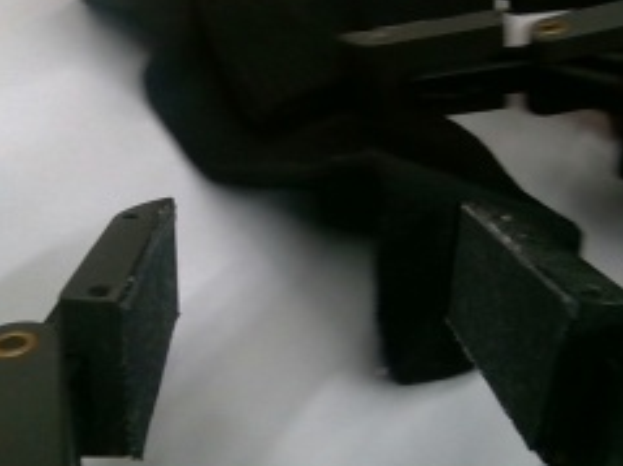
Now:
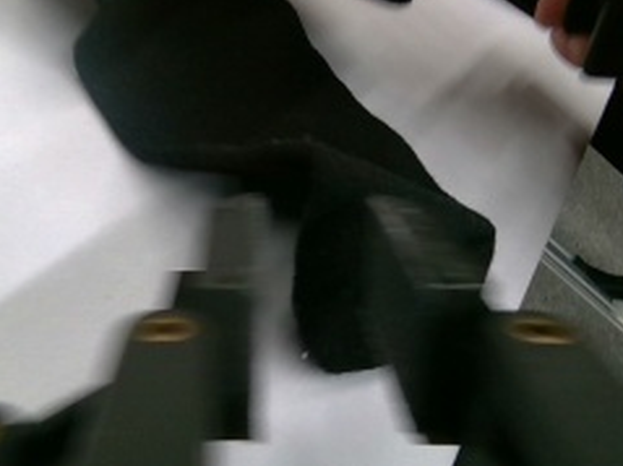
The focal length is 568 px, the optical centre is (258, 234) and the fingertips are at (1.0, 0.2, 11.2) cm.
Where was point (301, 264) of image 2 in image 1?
[381, 278]
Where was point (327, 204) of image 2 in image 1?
[405, 215]
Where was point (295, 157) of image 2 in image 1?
[364, 170]
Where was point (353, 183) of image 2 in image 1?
[430, 193]
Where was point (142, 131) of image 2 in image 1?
[209, 150]
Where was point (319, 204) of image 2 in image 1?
[397, 215]
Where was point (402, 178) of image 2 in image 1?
[477, 185]
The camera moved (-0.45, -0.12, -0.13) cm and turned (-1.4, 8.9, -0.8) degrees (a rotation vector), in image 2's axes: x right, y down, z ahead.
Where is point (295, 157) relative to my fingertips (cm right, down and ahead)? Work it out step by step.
In image 1: (364, 170)
Lens distortion: small
Corrected for the turn = (364, 170) rotated by (1.4, -8.9, 0.8) degrees = (276, 158)
Parallax in x = 276 − 295 = -19 px
Pixels from centre = 276 − 258 = 18 px
Depth = (focal length × move right − pixels from centre × move ahead) ÷ parallax = (568 × (-0.45) − 18 × (-0.13)) ÷ (-19) = (-255.6 − (-2.34)) ÷ (-19) = -253.26 ÷ (-19) = 13.3 cm
Right of the camera = (x − centre x) × depth ÷ focal length = (295 − 258) × 13.3 ÷ 568 = 0.9 cm
Down from the camera = (y − centre y) × depth ÷ focal length = (157 − 234) × 13.3 ÷ 568 = -1.8 cm
From the fingertips = (right, down, depth) − fingertips = (0.9, -1.8, 13.3) − (1.0, 0.2, 11.2) = (-0.1, -2.0, 2.1) cm
Between the fingers? no
